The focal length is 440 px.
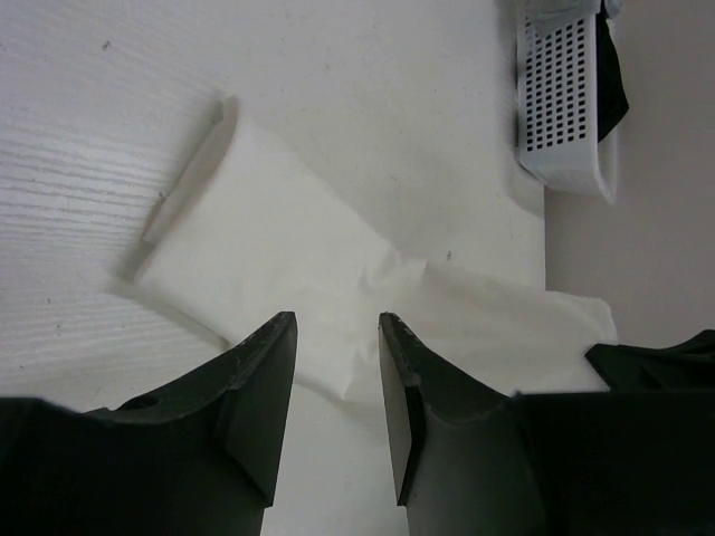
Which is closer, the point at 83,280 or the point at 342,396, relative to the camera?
the point at 83,280

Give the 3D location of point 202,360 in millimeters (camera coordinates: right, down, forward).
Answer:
(-72, 42, 214)

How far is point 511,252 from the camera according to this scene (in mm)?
594

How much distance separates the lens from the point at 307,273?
27.3cm

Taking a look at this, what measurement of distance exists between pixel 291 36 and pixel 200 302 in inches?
6.81

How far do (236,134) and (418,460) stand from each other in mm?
177

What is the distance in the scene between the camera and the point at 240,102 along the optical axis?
0.757ft

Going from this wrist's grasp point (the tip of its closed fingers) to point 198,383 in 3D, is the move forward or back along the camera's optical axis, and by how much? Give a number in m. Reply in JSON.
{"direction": "back", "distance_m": 0.063}

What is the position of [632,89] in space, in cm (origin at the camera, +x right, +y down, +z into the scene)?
(47.2, -30.7, 71.7)

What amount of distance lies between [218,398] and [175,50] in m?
0.189

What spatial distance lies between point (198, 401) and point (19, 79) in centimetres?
15.3

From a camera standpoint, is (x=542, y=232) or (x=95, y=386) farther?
(x=542, y=232)

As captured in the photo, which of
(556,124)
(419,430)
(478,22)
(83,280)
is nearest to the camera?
(419,430)

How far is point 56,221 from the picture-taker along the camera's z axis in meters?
0.164

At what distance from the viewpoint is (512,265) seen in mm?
593

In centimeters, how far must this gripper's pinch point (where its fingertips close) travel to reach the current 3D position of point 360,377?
17.7

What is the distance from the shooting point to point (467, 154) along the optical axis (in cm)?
47.6

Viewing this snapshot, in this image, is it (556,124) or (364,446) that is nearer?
(364,446)

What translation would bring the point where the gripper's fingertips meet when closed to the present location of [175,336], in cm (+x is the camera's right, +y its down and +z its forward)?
(-7.6, 1.3, 5.3)

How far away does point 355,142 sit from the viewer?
315mm

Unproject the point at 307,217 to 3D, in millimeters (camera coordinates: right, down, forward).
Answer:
(-26, -36, 274)

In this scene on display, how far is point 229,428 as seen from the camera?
7.4cm

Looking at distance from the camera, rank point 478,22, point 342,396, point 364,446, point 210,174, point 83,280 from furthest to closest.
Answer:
point 478,22 > point 364,446 > point 342,396 > point 210,174 > point 83,280

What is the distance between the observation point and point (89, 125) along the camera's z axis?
0.174 m

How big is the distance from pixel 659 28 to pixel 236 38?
30.69 inches

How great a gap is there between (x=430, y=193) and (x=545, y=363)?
0.609ft

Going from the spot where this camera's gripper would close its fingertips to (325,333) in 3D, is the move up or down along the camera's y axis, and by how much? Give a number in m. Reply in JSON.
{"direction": "down", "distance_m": 0.022}
